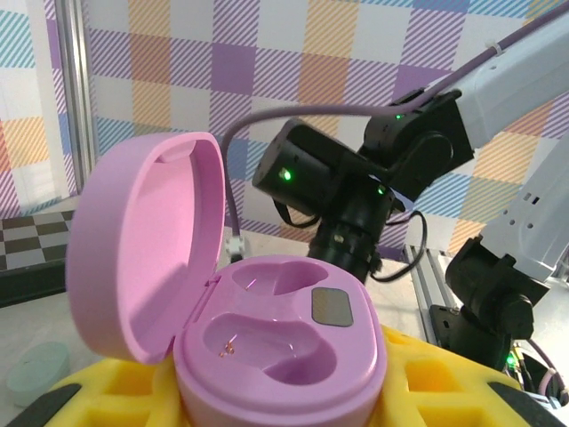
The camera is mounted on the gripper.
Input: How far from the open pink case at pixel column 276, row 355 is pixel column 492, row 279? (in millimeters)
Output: around 360 mm
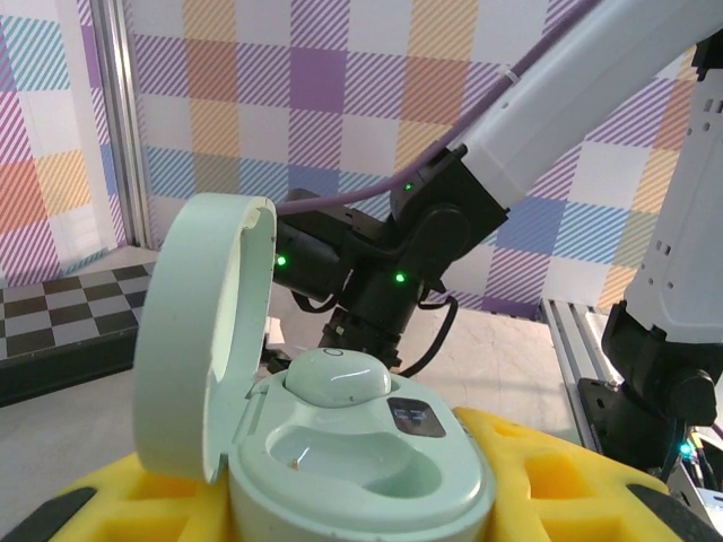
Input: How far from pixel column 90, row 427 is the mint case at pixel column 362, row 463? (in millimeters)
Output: around 435 mm
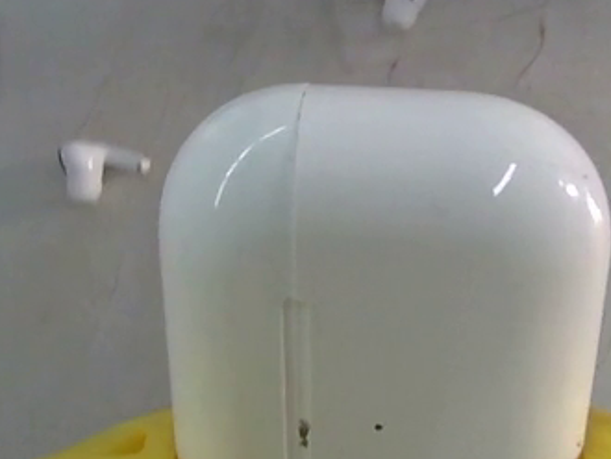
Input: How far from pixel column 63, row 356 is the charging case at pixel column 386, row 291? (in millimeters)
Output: around 219 mm
